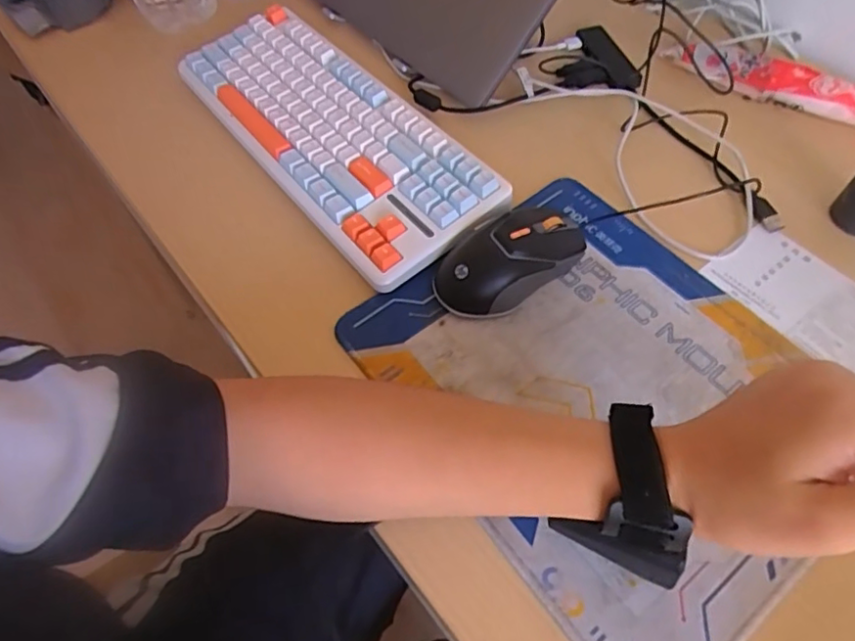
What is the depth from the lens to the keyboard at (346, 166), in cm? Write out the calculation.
Edge pixels: (241, 23), (449, 248)
True size across the line of sight ≈ 27.9 cm
Apparent size = √((449 - 241)² + (248 - 23)²) = 306 px
Focal length ≈ 570 px
Depth = focal length × true size / apparent size = 570 × 27.9 / 306 = 52.0 cm
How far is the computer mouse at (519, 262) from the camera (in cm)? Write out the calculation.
Edge pixels: (444, 308), (573, 220)
True size across the line of sight ≈ 11.6 cm
Apparent size = √((573 - 444)² + (308 - 220)²) = 156 px
Depth = focal length × true size / apparent size = 570 × 11.6 / 156 = 42.4 cm
